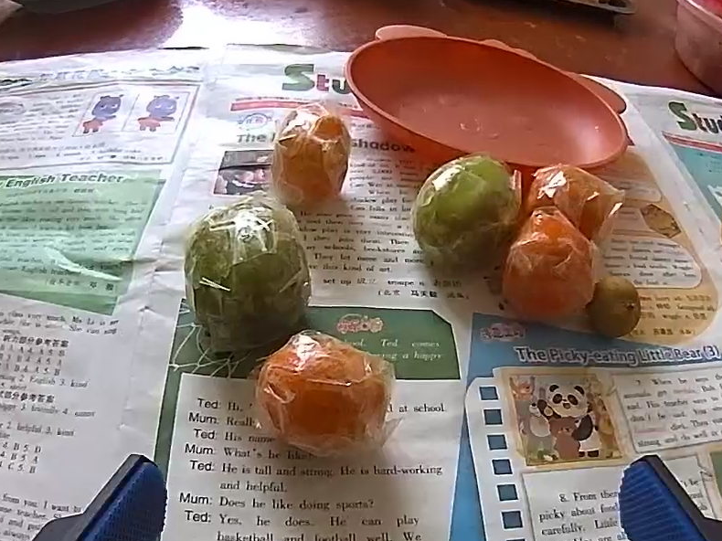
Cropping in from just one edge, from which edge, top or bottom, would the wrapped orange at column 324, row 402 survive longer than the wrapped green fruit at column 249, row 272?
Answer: top
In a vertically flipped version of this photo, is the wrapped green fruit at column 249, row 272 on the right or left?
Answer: left
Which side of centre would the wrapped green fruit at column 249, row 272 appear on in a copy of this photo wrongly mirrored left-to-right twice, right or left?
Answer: left
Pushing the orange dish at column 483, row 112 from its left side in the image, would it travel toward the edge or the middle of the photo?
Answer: the edge
